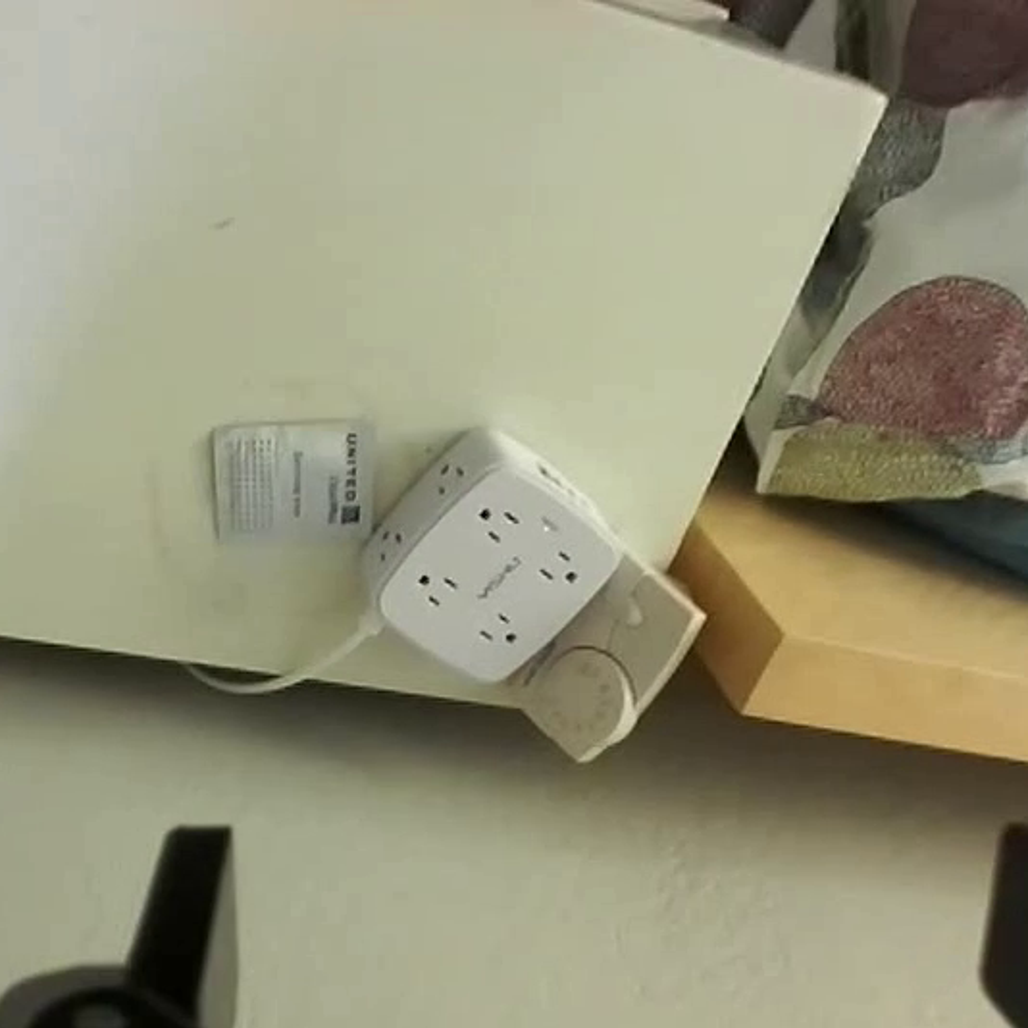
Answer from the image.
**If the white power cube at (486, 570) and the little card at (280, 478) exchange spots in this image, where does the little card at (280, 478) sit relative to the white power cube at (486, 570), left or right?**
right

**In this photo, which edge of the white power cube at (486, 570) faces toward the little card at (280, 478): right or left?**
left

